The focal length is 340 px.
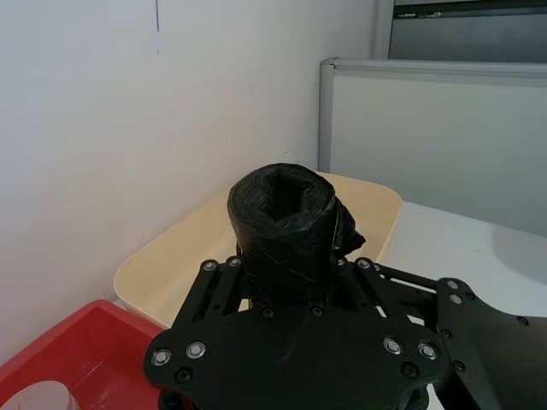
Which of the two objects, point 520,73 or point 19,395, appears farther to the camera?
point 520,73

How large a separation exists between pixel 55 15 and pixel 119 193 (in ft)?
0.62

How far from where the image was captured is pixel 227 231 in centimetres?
55.3

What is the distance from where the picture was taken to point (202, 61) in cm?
42.9

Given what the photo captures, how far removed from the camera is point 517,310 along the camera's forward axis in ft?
1.32

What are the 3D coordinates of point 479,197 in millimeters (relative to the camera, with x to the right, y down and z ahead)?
(388, -4, 636)

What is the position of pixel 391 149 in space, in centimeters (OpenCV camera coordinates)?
(23.6, -10.1, 68.2)

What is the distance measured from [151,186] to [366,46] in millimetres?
640

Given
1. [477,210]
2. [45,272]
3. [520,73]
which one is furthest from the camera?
[477,210]

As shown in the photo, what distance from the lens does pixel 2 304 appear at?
0.34 m

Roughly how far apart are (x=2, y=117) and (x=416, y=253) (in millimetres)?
521

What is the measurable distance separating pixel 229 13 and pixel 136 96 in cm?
17.1

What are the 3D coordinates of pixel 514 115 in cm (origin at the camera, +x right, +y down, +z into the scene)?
(39.3, -13.8, 54.6)

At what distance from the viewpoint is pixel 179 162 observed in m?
0.46

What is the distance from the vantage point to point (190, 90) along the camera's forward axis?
43.0 cm

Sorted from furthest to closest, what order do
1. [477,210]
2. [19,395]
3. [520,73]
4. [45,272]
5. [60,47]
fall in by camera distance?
[477,210] > [520,73] > [45,272] > [60,47] > [19,395]

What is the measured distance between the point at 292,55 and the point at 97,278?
46.1 cm

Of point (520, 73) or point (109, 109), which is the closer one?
point (109, 109)

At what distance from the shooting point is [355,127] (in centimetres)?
70.0

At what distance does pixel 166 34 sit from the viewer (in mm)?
375

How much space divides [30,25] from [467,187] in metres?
0.69

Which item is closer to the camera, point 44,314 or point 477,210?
point 44,314

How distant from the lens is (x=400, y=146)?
0.67 meters
